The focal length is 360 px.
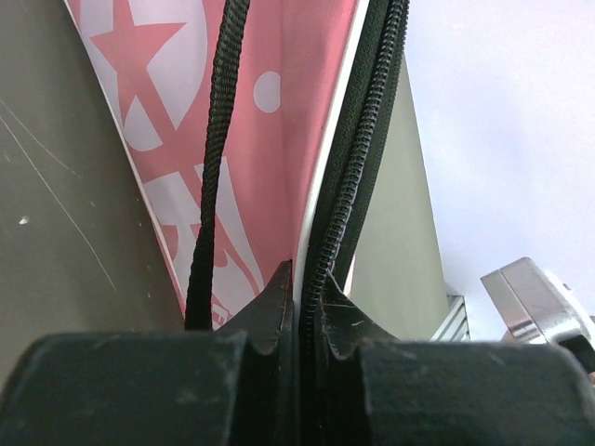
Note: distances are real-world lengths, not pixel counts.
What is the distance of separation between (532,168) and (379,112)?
22.50 inches

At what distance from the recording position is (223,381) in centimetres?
3.1

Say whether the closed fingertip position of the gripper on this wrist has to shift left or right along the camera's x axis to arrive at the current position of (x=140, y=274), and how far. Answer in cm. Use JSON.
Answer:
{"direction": "left", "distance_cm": 10.8}

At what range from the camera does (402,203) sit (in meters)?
0.538

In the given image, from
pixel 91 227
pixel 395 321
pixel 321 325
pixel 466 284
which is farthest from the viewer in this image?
pixel 466 284

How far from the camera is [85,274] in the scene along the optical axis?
0.702 ft

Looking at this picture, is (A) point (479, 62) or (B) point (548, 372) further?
(A) point (479, 62)

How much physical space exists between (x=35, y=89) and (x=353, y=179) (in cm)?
20.0

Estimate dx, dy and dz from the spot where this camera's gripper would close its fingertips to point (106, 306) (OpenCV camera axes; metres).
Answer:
(-0.121, 0.032, 0.072)

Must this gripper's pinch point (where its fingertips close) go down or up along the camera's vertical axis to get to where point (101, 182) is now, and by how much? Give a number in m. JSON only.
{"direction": "up", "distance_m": 0.045}

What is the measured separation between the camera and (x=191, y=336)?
0.034 metres

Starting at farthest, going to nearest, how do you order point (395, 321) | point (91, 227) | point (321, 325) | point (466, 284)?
point (466, 284) → point (395, 321) → point (91, 227) → point (321, 325)

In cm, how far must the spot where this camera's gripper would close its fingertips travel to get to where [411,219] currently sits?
44.4

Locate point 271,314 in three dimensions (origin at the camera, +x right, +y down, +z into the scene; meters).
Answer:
(-0.008, 0.023, 0.091)

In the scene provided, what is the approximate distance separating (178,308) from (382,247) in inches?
11.83

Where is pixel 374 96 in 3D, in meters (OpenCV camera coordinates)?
(0.021, -0.037, 0.104)

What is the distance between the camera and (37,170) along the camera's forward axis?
199 mm

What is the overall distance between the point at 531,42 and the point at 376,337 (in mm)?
620

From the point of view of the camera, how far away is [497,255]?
0.633m

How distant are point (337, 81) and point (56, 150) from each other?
0.607ft

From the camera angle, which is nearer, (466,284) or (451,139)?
(451,139)

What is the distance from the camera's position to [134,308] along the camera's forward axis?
0.234m

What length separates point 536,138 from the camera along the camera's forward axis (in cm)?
55.0

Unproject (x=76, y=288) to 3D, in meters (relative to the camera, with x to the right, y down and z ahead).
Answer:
(-0.132, 0.038, 0.210)

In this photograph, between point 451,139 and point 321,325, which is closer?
point 321,325

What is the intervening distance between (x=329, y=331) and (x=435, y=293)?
58.1cm

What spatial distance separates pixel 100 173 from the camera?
0.735 ft
